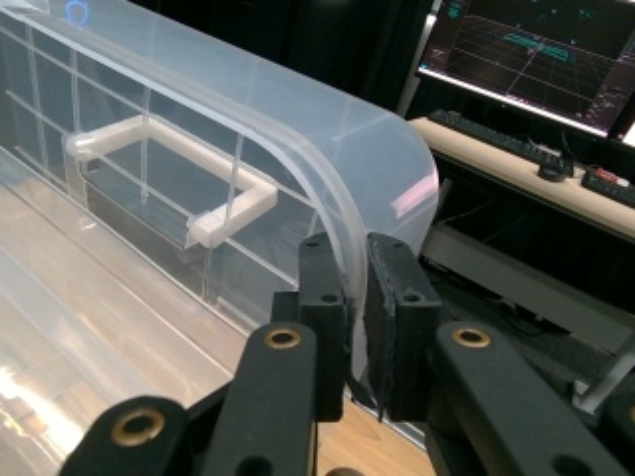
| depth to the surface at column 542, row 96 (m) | 1.35 |
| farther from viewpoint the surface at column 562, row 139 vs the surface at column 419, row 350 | surface at column 562, row 139 |
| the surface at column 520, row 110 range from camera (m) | 1.38 |
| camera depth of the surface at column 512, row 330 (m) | 1.84 |
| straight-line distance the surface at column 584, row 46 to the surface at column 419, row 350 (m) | 1.53 |
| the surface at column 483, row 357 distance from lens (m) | 0.07 |
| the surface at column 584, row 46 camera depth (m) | 1.27 |
